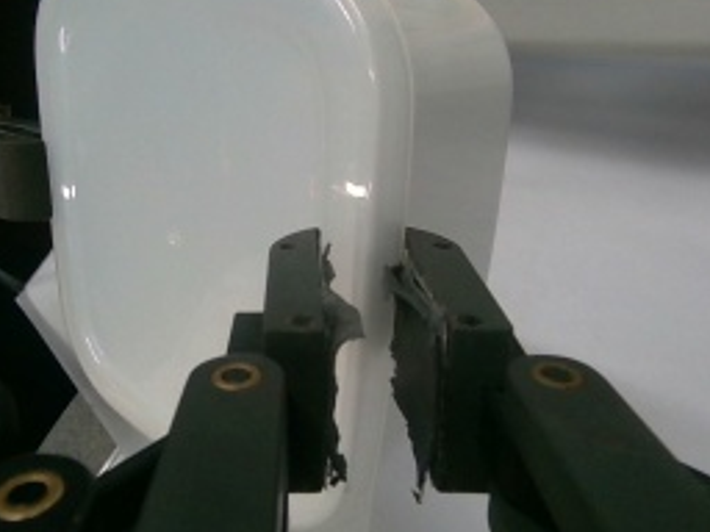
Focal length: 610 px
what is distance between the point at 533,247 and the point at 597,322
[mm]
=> 44 millimetres.
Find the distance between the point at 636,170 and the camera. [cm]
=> 25.1 centimetres.
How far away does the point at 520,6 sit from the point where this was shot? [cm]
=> 31.9 centimetres.
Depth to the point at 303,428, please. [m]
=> 0.072 metres.
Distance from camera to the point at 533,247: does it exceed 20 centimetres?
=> Yes.
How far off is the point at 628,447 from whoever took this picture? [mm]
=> 60 millimetres.
